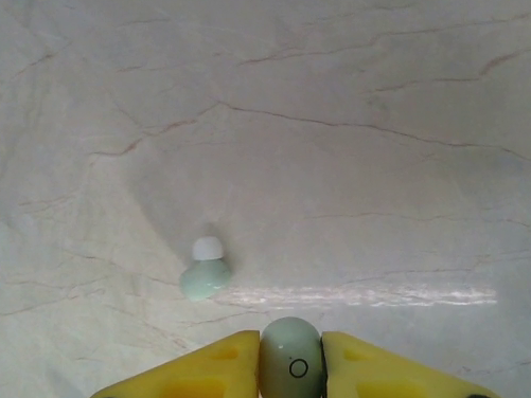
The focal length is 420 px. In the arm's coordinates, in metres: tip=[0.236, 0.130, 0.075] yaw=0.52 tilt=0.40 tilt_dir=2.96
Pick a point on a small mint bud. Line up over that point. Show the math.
Small mint bud: at (290, 378)
Going straight down, the gripper lands at: (291, 354)
Offset right in the image ≈ 0.003 m
Offset up in the image ≈ -0.001 m
Image right, in the arm's axes = (cos(yaw), sin(yaw)) = (cos(0.52), sin(0.52)) = (0.868, 0.497)
Image up, in the arm's axes = (-sin(yaw), cos(yaw)) = (-0.497, 0.868)
Move = offset right × image right + offset up × image up = 0.003 × (0.868, 0.497) + (-0.001) × (-0.497, 0.868) = (0.003, 0.001) m
New position = tip + move = (0.236, 0.130) + (0.003, 0.001) = (0.239, 0.131) m
Length of the move = √(0.003² + 0.001²) = 0.003 m
Lined up already (within 0.02 m)? 0.003 < 0.02, so yes
